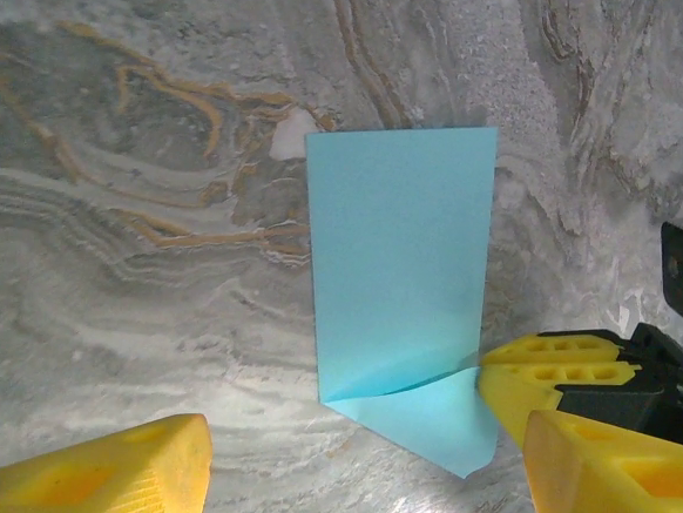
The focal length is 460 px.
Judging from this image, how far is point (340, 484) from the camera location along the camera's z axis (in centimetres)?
19.9

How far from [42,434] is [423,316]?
0.147 meters

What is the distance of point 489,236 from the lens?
23.2 centimetres

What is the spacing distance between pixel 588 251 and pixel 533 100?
0.439 ft

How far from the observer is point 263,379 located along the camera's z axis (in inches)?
6.36

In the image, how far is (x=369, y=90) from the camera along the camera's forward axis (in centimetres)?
16.5

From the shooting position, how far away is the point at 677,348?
0.206 m

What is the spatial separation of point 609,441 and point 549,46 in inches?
8.59

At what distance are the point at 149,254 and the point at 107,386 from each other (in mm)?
39

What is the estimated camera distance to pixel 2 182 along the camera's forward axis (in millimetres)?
106

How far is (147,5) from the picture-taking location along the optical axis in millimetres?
116

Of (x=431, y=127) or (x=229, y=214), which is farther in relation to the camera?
(x=431, y=127)

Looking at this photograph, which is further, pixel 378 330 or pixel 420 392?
pixel 420 392

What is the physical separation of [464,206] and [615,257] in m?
0.206

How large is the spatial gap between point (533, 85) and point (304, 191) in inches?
5.74

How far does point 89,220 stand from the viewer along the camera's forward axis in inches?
4.64

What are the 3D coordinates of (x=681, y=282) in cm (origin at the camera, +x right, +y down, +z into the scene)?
(14.8, 1.1, 19.3)

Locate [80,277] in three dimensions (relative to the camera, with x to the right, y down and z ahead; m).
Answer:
(-0.067, 0.005, 0.119)

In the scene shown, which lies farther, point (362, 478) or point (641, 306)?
point (641, 306)

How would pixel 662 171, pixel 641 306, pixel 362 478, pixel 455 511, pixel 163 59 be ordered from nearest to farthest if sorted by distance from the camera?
pixel 163 59 → pixel 362 478 → pixel 455 511 → pixel 662 171 → pixel 641 306

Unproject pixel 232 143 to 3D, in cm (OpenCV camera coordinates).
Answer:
(-3.2, -3.3, 13.7)

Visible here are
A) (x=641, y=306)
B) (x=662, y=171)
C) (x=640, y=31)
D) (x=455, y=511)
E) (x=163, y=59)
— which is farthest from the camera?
(x=641, y=306)

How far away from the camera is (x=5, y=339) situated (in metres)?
0.112
